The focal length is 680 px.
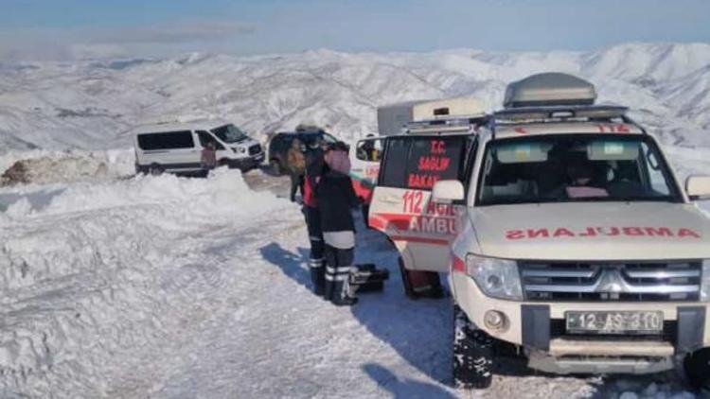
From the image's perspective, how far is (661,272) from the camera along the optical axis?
4.36 m

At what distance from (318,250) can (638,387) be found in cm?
440

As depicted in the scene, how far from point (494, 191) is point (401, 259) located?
81.9 inches

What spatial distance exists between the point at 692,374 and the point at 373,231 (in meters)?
8.40

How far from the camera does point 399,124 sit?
25266 mm

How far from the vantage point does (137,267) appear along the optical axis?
9836mm

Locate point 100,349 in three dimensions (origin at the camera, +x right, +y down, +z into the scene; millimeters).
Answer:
(-2455, 1449, 6562)

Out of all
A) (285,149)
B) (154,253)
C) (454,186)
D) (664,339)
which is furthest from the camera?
(285,149)

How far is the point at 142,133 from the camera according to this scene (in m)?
27.7

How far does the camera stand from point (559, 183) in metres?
5.67

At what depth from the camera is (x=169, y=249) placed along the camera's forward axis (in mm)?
12031

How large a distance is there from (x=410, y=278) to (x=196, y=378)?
285 centimetres

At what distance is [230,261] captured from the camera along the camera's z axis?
426 inches

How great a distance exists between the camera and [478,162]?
19.5ft

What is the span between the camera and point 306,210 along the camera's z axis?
8.46m

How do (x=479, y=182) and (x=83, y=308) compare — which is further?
(x=83, y=308)

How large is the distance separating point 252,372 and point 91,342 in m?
1.80

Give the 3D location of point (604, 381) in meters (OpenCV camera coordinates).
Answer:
(1.91, 1.40, 5.20)

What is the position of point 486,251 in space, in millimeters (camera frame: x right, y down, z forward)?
(899, 354, 4660)

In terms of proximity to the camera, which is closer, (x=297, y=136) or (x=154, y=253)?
(x=154, y=253)

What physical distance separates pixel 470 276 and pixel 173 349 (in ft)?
11.3

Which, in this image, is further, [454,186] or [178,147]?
[178,147]

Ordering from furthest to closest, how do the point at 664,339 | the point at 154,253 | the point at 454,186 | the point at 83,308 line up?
1. the point at 154,253
2. the point at 83,308
3. the point at 454,186
4. the point at 664,339
